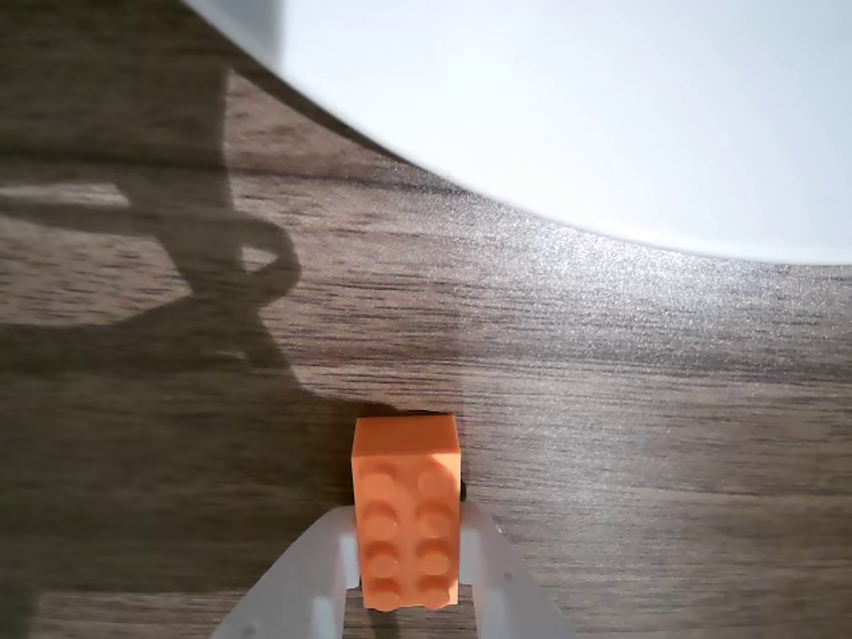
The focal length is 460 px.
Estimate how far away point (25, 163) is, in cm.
8.0
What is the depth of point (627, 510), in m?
0.110
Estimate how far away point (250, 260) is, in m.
0.087
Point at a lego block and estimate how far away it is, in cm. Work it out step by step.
Position in the image: (406, 458)
Edge pixels: (404, 418), (411, 604)
Size in the image = √((411 − 404)² + (604 − 418)²) = 186 px
True size ≈ 3.9 cm
Distance from the camera = focal length × true size ÷ size in the image = 460 × 3.9 ÷ 186 = 9.6 cm
